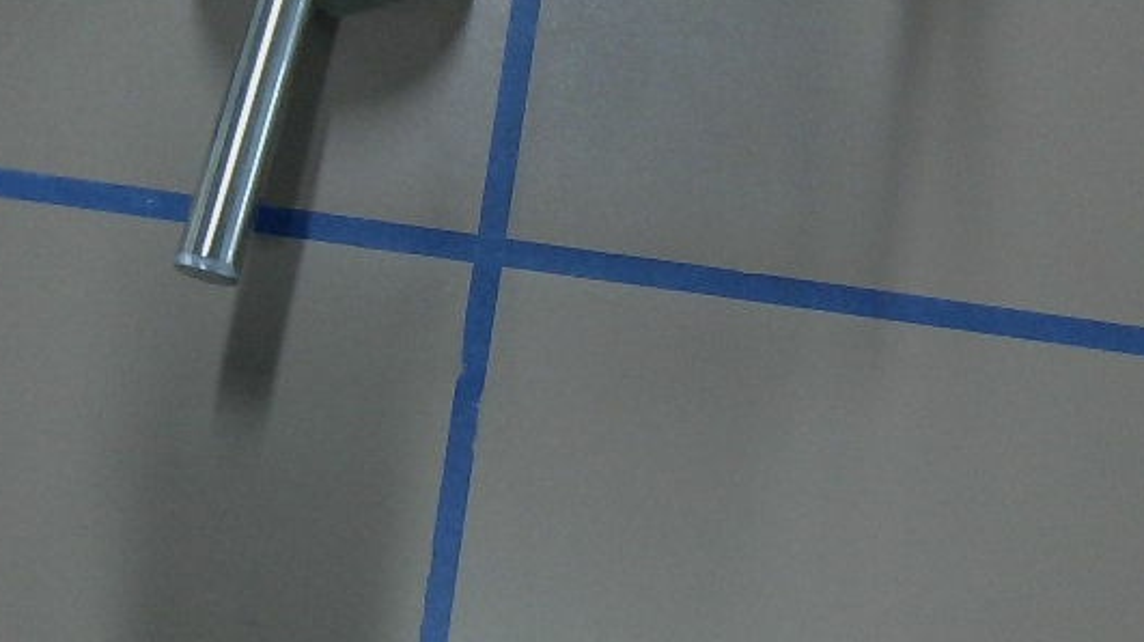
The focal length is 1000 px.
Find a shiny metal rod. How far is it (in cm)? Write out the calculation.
Position in the image: (240, 151)
Edges: (220, 119), (272, 135)
Span in the image = √((272 − 220)² + (135 − 119)²) = 54 px
Physical span ≈ 1.6 cm
Depth = focal length × physical span / span in the image = 1000 × 1.6 / 54 = 29.6 cm
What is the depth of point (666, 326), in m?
0.348
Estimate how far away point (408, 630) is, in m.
0.343
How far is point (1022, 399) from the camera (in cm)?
35.0
